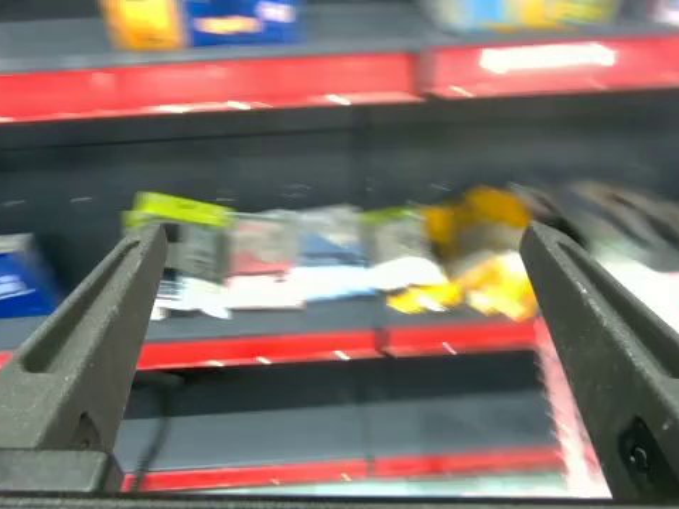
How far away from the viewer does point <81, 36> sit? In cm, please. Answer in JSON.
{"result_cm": 43.1}

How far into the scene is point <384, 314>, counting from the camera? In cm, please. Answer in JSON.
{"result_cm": 70.1}

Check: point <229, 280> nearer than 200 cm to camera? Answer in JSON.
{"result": true}

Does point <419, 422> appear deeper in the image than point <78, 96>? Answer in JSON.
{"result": true}

